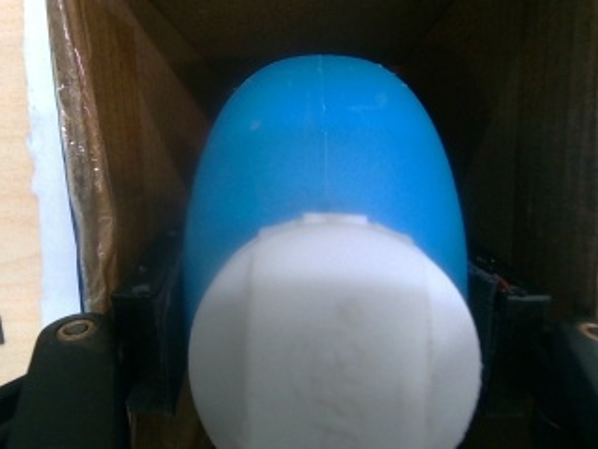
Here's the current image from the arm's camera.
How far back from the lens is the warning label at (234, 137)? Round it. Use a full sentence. I don't see the warning label anywhere in the frame.
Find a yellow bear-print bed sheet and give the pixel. This photo doesn't show any yellow bear-print bed sheet.
Looking at this photo, is the white cap at (331, 347) or the spot at (494, 68) farther from where the picture was taken? Use a full sentence. Comparing the white cap at (331, 347) with the spot at (494, 68), the object at greater depth is the spot at (494, 68).
Point to a blue bottle. (324, 159)
Camera distance of the spot at (94, 270)? Round it. Use a full sentence. The z-distance from the camera to the spot at (94, 270) is 0.07 m.
